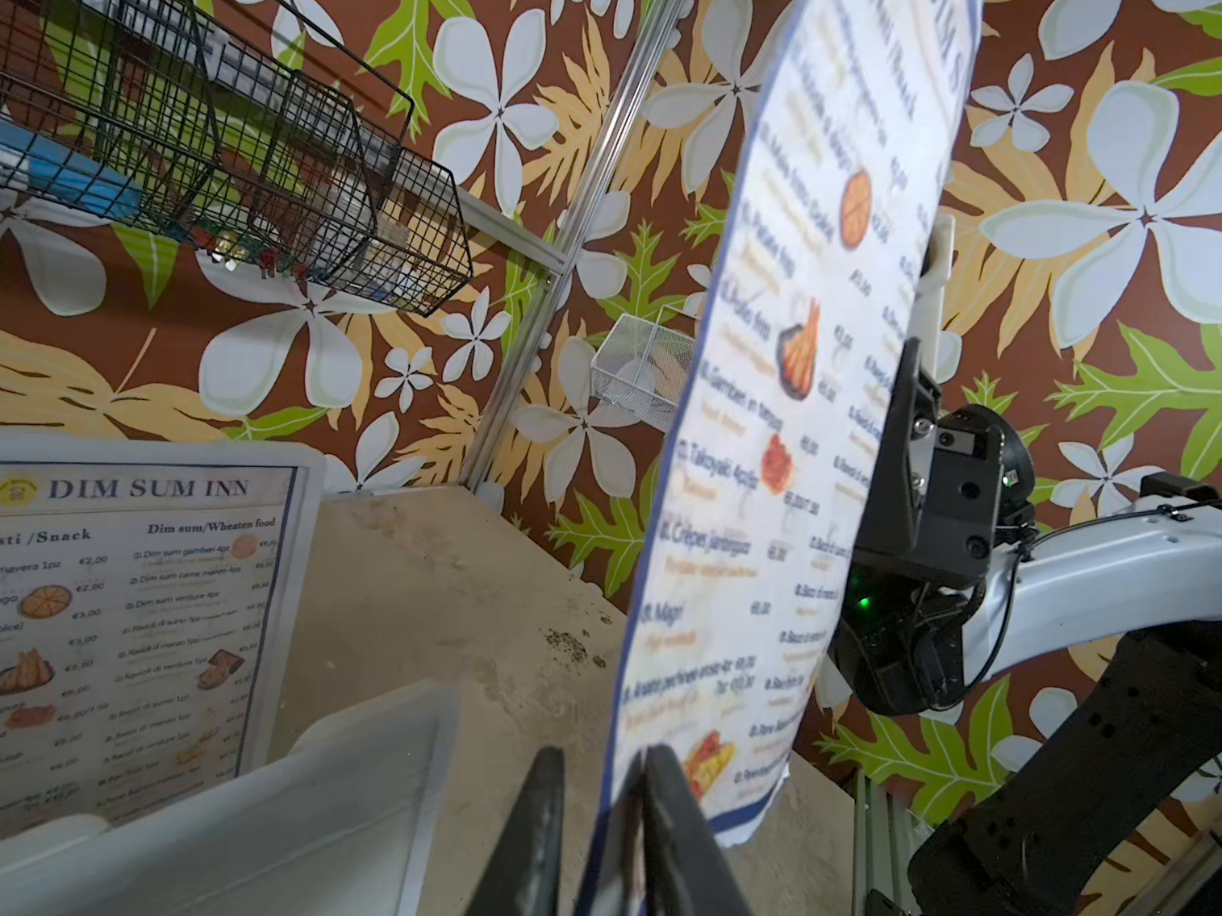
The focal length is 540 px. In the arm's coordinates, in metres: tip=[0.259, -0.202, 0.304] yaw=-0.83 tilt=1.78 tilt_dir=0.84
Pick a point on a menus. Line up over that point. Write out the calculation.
Menus: at (777, 435)
Where the gripper would land: (611, 770)
Gap right in the picture ≈ 0.006 m
Gap up in the picture ≈ 0.019 m
Picture right, in the arm's axes = (cos(yaw), sin(yaw)) = (cos(-0.83), sin(-0.83)) = (0.675, -0.738)
Picture up, in the arm's axes = (-sin(yaw), cos(yaw)) = (0.738, 0.675)
Move = gap right · picture right + gap up · picture up = 0.006 · (0.675, -0.738) + 0.019 · (0.738, 0.675) = (0.018, 0.008) m
Target = tip + move = (0.259, -0.202) + (0.018, 0.008) = (0.277, -0.194) m
Distance to move = √(0.018² + 0.008²) = 0.01970 m
Already lined up (within 0.02 m)? 0.01970 < 0.02, so yes
